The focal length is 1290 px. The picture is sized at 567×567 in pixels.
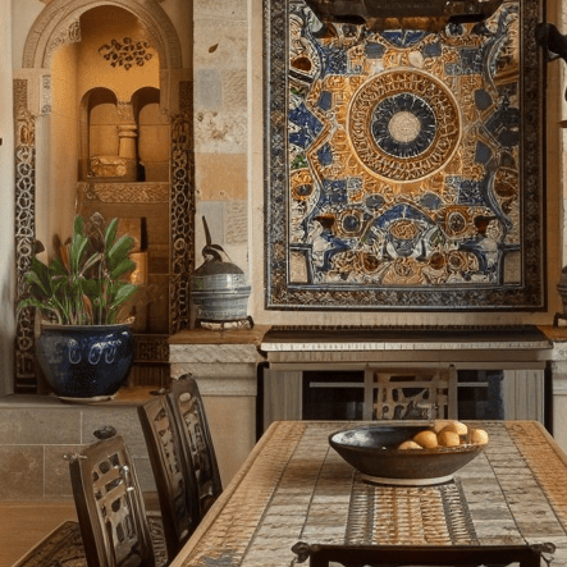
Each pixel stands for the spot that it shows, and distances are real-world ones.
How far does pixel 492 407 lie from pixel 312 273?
1.39 m

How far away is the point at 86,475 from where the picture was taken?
3.14 m

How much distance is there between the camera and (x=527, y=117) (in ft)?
24.6

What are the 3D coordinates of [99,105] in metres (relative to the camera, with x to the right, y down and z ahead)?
(-1.26, -1.22, 8.95)

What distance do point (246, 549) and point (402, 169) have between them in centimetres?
471

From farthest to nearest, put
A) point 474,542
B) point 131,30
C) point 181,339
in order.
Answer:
point 131,30, point 181,339, point 474,542

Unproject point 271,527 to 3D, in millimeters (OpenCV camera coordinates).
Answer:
(-26, 617, 3330)

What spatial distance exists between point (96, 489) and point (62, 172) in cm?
547

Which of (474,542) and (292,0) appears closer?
(474,542)

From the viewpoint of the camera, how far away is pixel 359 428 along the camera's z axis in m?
4.35

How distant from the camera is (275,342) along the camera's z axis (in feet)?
22.9

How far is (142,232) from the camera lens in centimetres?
851

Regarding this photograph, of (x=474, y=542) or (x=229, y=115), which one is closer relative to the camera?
(x=474, y=542)

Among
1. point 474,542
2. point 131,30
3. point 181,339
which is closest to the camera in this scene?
point 474,542

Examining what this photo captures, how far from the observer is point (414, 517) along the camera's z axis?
3381 millimetres

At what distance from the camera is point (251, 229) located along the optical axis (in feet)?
24.7

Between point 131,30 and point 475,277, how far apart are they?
120 inches

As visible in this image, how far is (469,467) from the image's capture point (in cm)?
410

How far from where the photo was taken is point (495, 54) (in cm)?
749

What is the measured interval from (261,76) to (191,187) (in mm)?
780

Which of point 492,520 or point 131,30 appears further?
point 131,30

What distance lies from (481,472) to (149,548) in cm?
108

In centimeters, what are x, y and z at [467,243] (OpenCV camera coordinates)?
(108, -23, 755)
